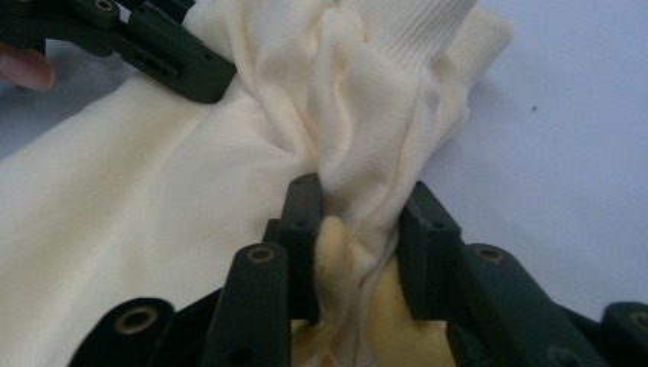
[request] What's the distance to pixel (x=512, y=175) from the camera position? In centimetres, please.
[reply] around 11.4 centimetres
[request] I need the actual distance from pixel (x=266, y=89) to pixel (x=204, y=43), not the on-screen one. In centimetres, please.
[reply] around 3.6 centimetres
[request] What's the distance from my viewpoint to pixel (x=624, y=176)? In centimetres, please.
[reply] around 10.7 centimetres
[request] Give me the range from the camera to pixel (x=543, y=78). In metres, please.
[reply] around 0.127 metres
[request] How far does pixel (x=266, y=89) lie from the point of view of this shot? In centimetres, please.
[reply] around 10.6 centimetres
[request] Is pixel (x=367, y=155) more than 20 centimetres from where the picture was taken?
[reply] no
